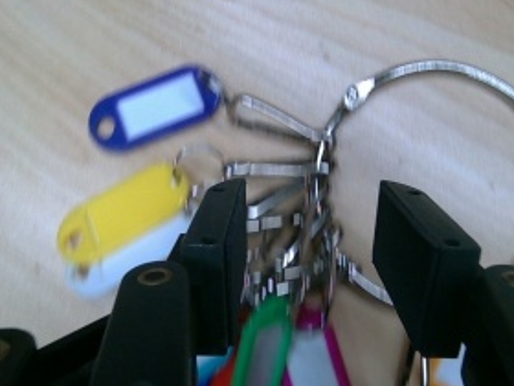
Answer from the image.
**Seen from the wrist camera, is moving the yellow tag @ (x=145, y=201) toward the green tag @ (x=263, y=348) a move to the right or to the left?**
Right.

**the move from the yellow tag @ (x=145, y=201) to the blue tag @ (x=169, y=102) in camera left/right, up/down, forward/back?**
Right by 0.006 m, then up by 0.034 m, then forward by 0.007 m.

**I'm curious, is the blue tag @ (x=169, y=102) wider than 0.044 m? True or false?**
False.

**If the robot picked up the green tag @ (x=263, y=348), which way would it have to carry it in the image to reach the yellow tag @ (x=145, y=201), down or up?**
Up.

